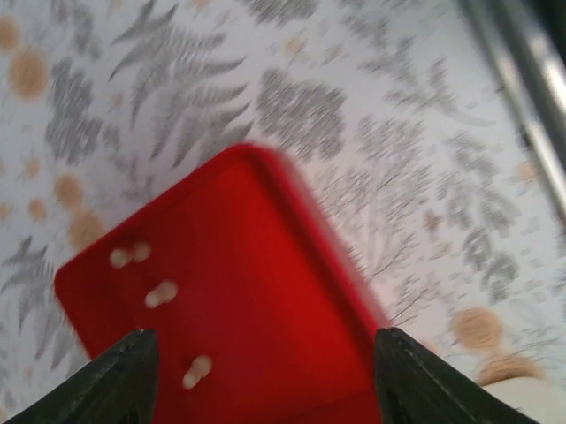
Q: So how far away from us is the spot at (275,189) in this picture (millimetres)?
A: Roughly 271 millimetres from the viewpoint.
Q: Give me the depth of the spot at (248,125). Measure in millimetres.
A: I'd estimate 272 millimetres.
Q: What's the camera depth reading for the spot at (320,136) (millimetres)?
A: That's 262 millimetres.
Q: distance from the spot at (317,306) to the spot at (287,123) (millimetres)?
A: 131 millimetres or so.
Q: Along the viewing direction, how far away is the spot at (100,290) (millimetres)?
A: About 295 millimetres.
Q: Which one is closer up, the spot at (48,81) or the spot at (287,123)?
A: The spot at (287,123).
